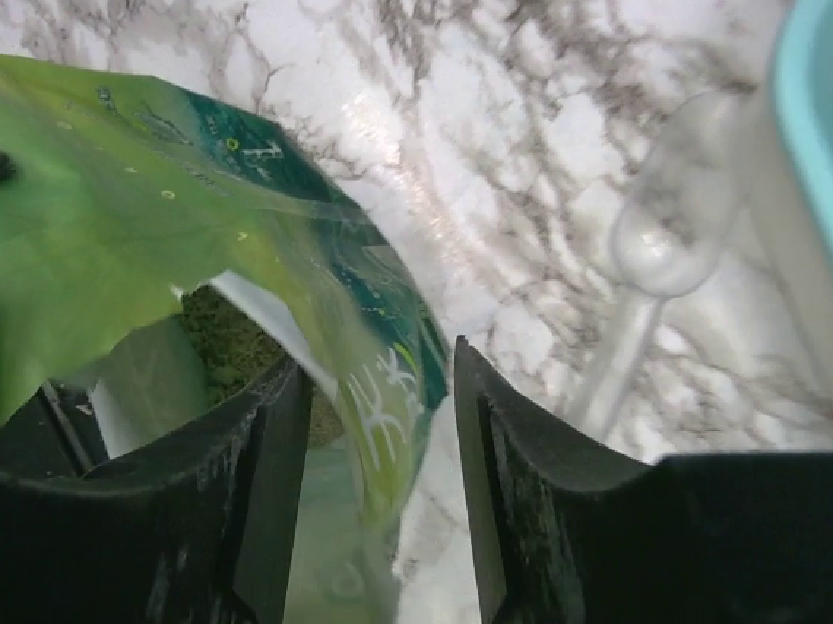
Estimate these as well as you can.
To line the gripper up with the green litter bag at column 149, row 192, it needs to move 2.6 inches left.
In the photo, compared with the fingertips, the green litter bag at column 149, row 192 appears higher.
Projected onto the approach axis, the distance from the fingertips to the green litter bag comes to 1.7 inches.
